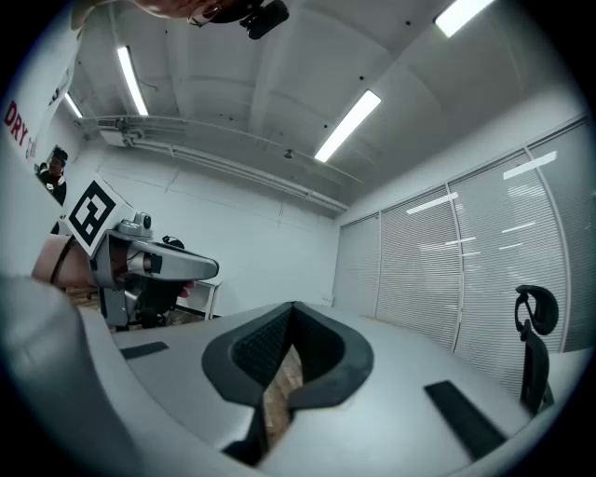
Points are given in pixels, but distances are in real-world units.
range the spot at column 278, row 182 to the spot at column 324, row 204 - 1.11 m
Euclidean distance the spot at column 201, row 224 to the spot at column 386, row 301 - 3.42 m
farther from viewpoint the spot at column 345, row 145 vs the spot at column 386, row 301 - the spot at column 345, row 145
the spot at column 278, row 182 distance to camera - 2.64 m
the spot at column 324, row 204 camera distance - 3.06 m
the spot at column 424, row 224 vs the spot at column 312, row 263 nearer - the spot at column 424, row 224
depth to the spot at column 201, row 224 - 2.45 m
